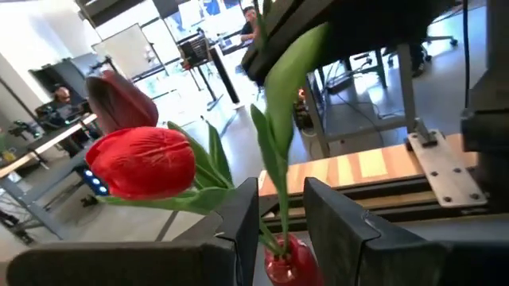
The sideways and vertical offset from the gripper's axis to the red tulip at x=143, y=163 is six centimetres to the left and one centimetre up.
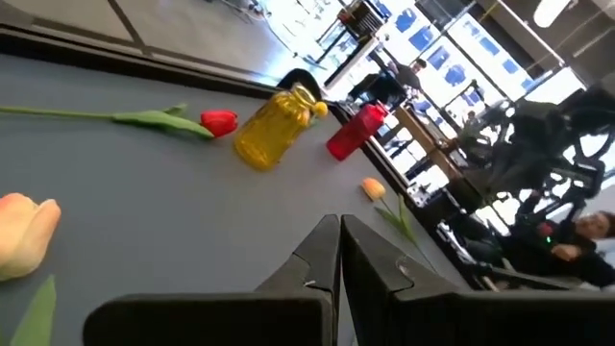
The sideways and vertical offset from the gripper's axis to the white tulip at x=24, y=231 is sixteen centimetres to the left and three centimetres down.
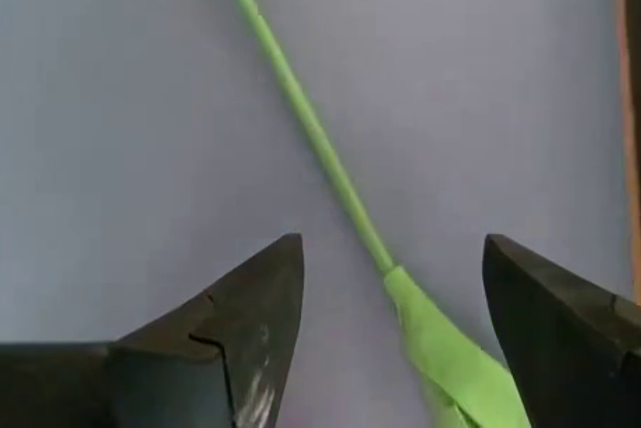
The sideways and vertical offset from the gripper's axis to the thin green stem at x=305, y=108 is two centimetres to the left and three centimetres up.
